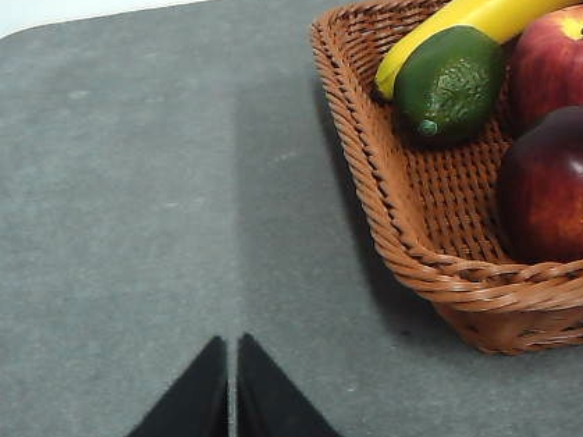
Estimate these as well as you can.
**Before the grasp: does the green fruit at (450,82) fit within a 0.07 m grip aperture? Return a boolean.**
true

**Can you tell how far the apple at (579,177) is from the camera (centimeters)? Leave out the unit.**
24.5

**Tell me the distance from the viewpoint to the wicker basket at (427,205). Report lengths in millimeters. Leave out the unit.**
325

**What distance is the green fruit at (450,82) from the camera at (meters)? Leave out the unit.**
0.335

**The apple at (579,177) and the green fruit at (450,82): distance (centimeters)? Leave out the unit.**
10.6

